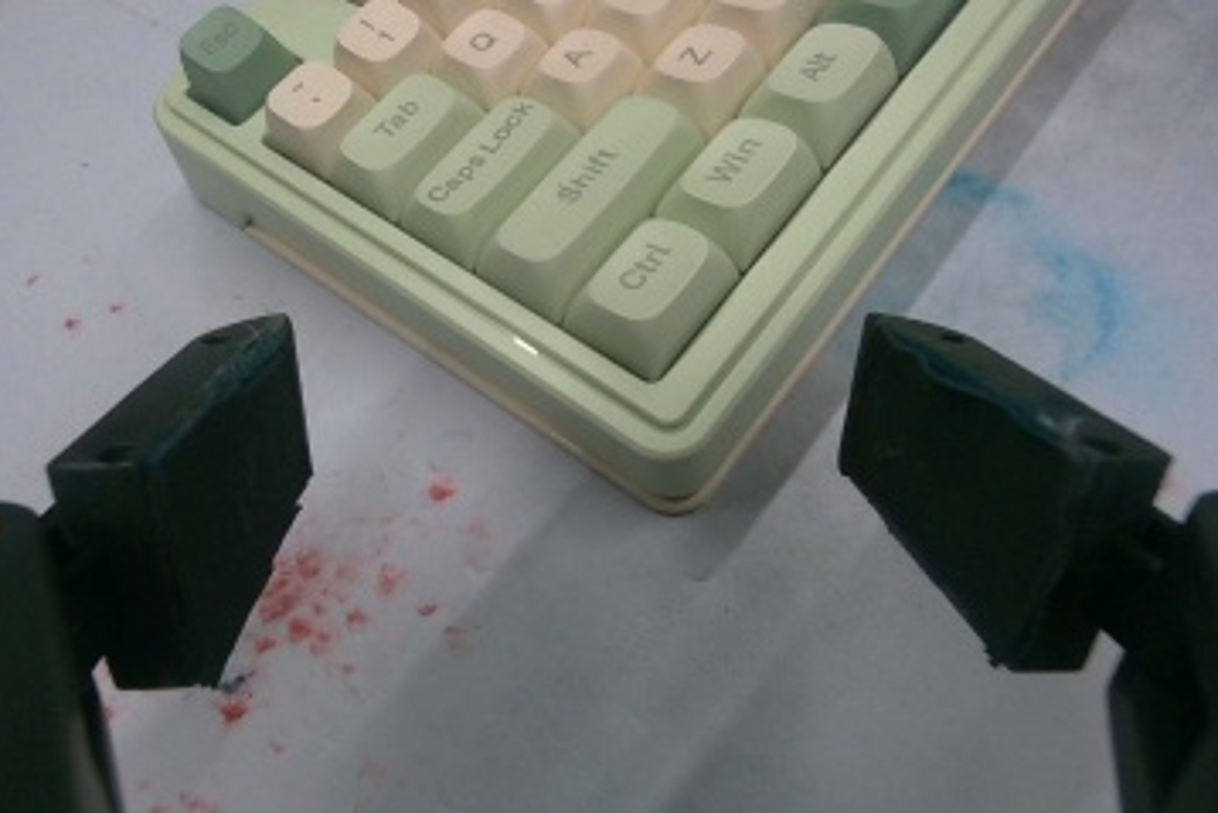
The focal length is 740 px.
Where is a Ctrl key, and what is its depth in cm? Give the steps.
Pixel: (644, 304)
Endpoints: (607, 352), (699, 234)
Size in the image = sqrt((699 - 607)**2 + (352 - 234)**2) = 150 px
Actual size ~ 2.2 cm
Distance from the camera = focal length * actual size / size in the image = 740 * 2.2 / 150 = 10.9 cm
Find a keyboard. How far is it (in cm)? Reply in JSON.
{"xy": [603, 188], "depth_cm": 11.7}
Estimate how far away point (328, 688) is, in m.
0.122
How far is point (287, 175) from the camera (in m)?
0.140
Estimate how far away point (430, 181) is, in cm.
12.5
